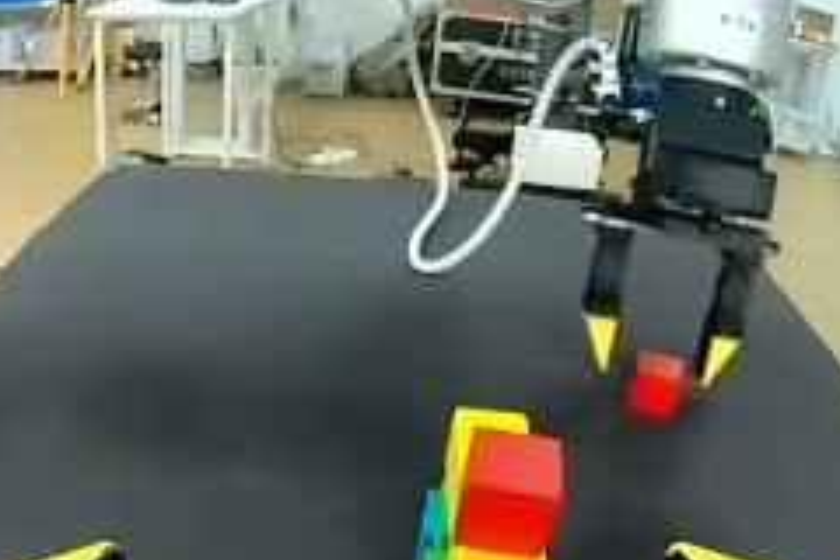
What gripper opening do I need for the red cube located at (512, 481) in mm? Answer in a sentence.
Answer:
To grasp the red cube located at (512, 481), the gripper must open about 30 mm.
